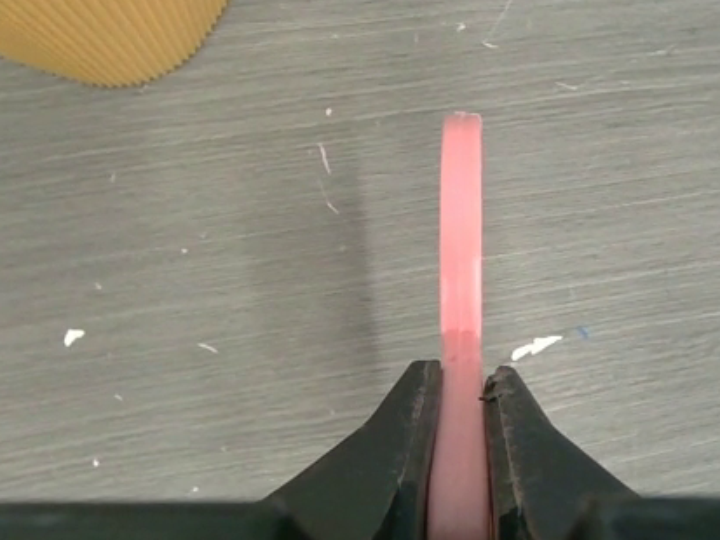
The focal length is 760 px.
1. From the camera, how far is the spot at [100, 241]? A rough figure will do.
40 cm
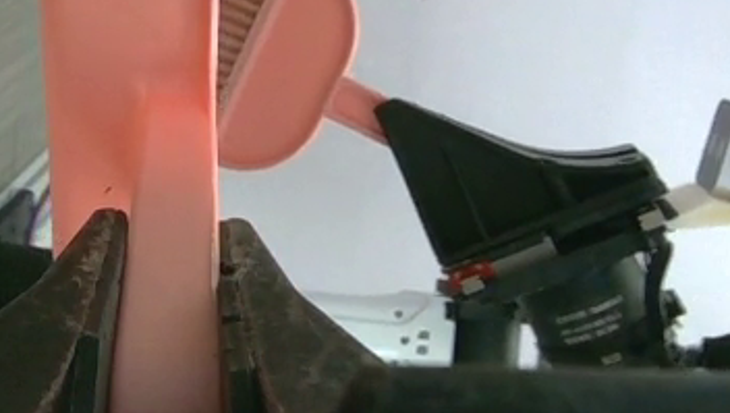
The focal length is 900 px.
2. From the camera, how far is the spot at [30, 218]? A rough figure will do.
67 cm
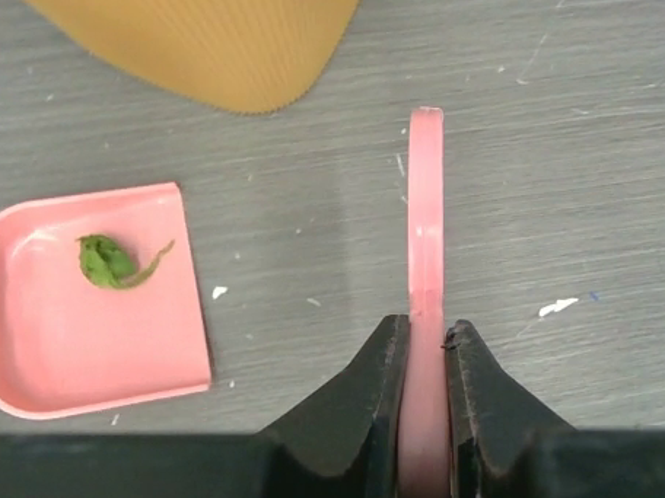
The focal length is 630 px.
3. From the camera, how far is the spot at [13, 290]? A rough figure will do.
45 cm
